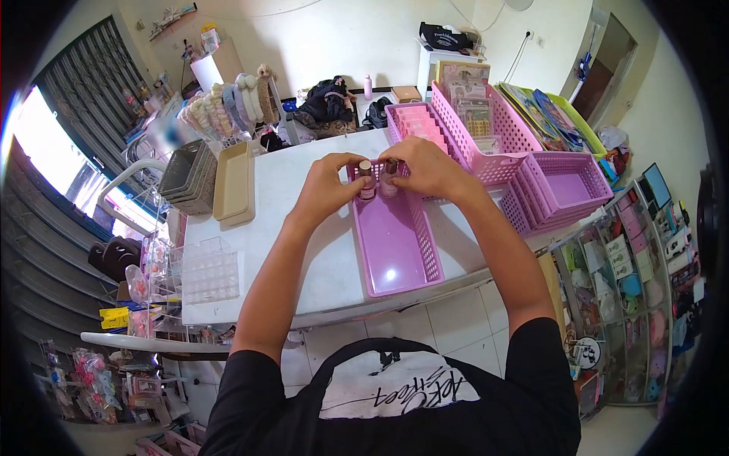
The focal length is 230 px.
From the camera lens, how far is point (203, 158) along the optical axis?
0.422 meters

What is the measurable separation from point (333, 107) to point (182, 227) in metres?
1.851

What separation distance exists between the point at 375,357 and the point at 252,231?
1.128 feet

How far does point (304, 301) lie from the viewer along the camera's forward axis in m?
0.390

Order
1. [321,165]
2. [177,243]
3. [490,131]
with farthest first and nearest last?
[177,243], [490,131], [321,165]

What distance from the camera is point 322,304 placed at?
15.21 inches

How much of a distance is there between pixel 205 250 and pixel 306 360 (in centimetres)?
120.3

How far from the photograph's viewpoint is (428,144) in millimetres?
328

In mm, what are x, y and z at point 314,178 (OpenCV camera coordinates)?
(-69, -68, 352)

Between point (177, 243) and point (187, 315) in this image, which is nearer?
point (187, 315)

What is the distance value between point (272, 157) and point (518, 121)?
593 mm

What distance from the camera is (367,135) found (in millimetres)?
551

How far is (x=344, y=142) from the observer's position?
21.42 inches

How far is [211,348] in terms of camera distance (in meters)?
0.633

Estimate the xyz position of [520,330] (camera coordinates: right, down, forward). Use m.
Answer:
(0.247, 0.164, 0.268)

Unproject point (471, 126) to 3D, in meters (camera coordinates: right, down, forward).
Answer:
(0.250, -0.216, 0.448)

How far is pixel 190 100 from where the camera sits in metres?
0.503

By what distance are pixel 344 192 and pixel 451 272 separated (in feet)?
0.786

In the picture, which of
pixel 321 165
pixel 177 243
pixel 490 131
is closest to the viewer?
pixel 321 165

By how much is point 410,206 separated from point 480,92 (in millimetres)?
332

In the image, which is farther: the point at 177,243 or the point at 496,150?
the point at 177,243

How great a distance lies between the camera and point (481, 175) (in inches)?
16.68
